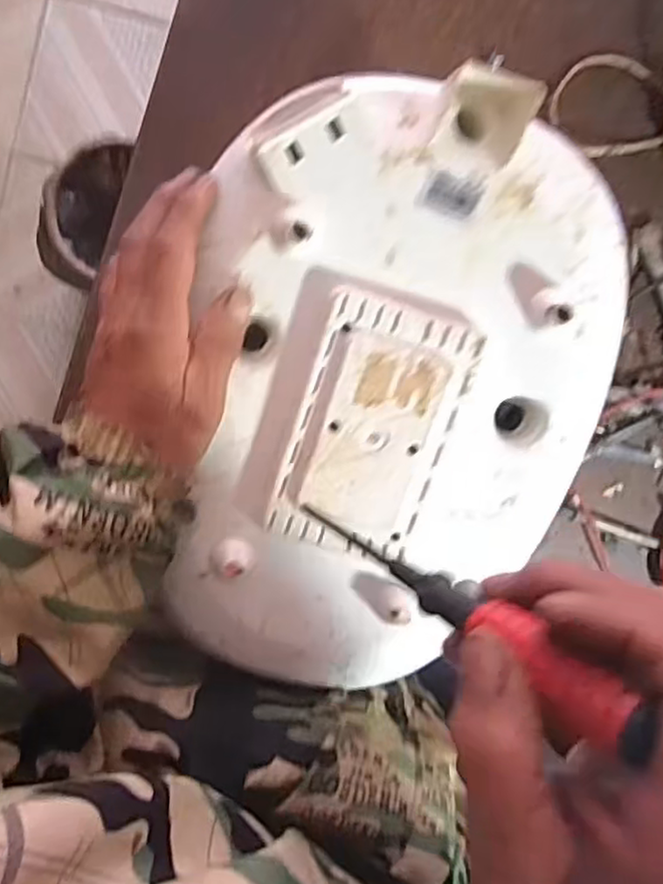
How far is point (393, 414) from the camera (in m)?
0.35
